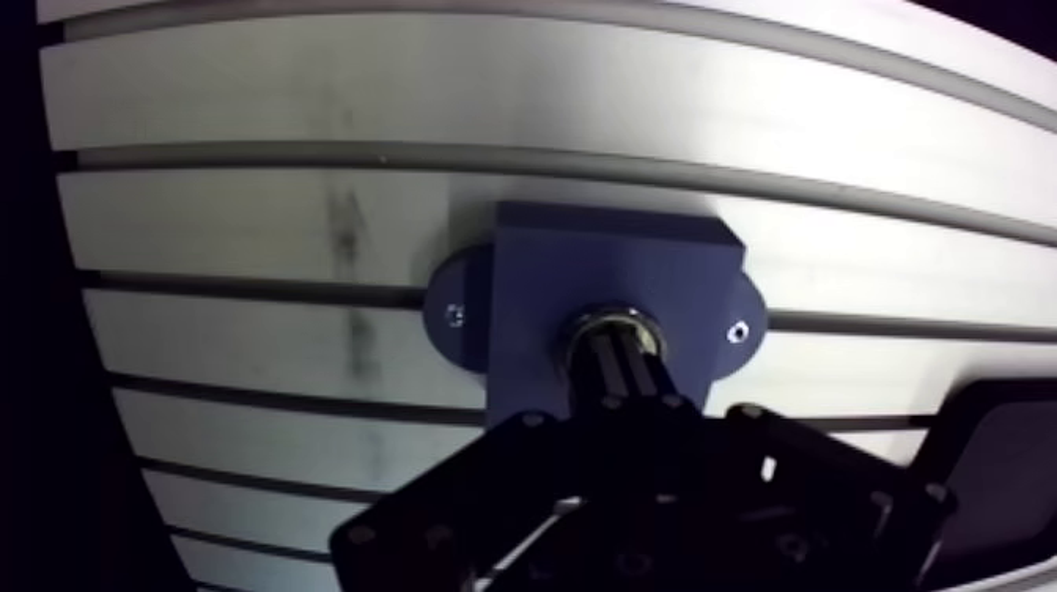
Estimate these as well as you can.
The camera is 18.3 cm above the work surface.
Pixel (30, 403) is 4.4 cm above the work surface.
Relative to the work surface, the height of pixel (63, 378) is 2.3 cm.
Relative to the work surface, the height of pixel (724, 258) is 2.4 cm.
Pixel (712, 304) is 2.4 cm above the work surface.
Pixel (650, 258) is 2.4 cm above the work surface.
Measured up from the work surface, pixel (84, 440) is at 2.5 cm.
